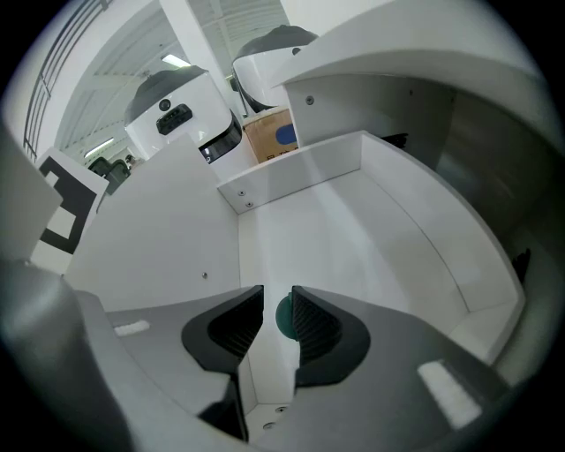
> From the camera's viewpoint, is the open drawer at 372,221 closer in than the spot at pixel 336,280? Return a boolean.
False
